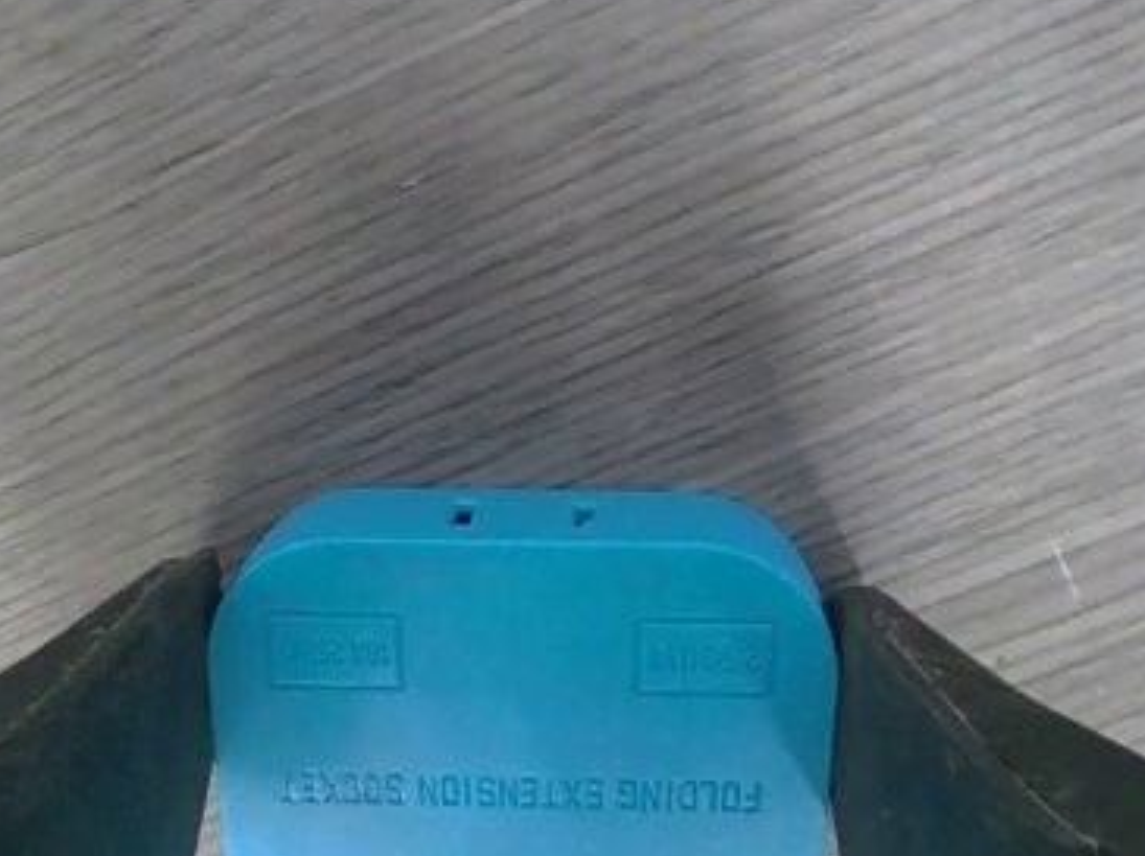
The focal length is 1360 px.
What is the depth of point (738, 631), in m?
0.131
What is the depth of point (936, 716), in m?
0.105
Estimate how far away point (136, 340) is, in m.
0.147
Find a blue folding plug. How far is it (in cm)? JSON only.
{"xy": [522, 666], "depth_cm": 13.1}
